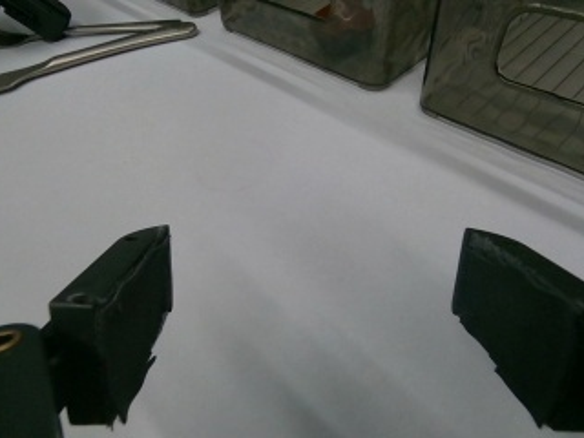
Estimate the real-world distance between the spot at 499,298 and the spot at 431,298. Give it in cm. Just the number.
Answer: 6.2
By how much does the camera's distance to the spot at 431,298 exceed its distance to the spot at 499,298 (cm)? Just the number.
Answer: 6.0
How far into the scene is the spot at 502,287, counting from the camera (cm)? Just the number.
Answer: 8.3
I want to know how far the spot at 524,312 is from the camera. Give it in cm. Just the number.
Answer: 7.7
